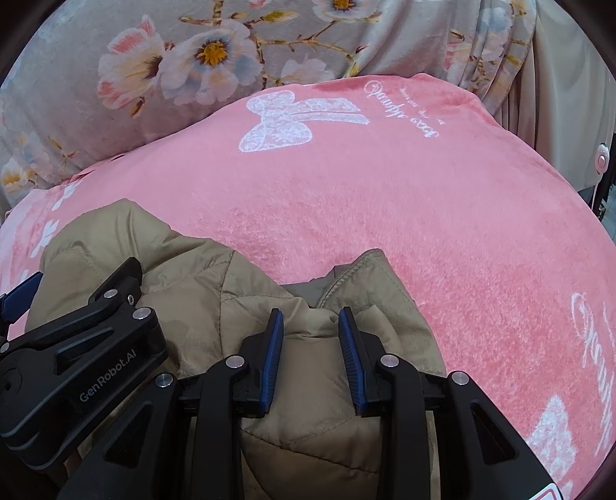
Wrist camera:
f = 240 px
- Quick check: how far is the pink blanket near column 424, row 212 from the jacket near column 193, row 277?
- 18.2 cm
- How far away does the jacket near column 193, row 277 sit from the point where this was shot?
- 11.6 cm
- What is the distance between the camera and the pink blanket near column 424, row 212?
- 18.6 cm
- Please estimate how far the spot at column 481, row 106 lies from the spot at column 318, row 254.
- 60.5 cm
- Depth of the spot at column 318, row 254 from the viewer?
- 16.7 cm
